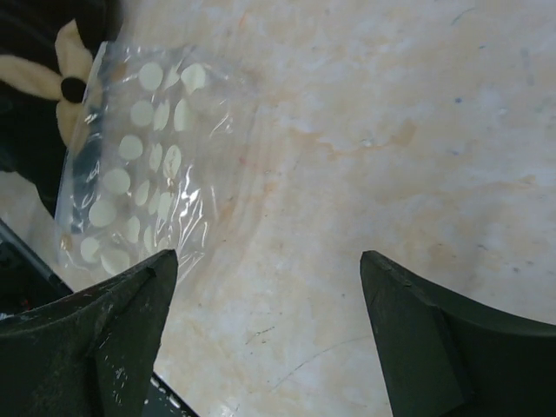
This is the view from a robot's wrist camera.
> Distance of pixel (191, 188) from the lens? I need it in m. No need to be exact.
About 0.33m
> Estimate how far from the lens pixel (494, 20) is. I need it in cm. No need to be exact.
About 21cm
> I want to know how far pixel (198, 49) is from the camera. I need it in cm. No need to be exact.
About 35cm
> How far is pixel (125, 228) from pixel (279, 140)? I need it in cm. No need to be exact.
About 21cm
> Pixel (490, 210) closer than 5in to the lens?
Nope
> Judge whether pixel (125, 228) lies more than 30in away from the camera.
Nope
